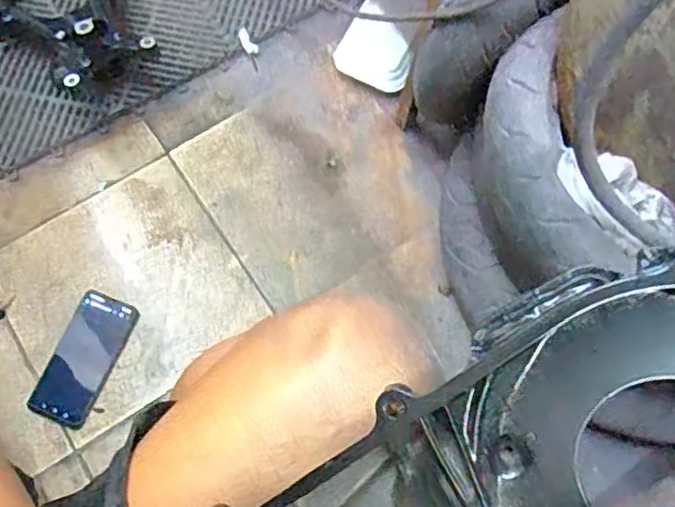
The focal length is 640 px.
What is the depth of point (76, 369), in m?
0.81
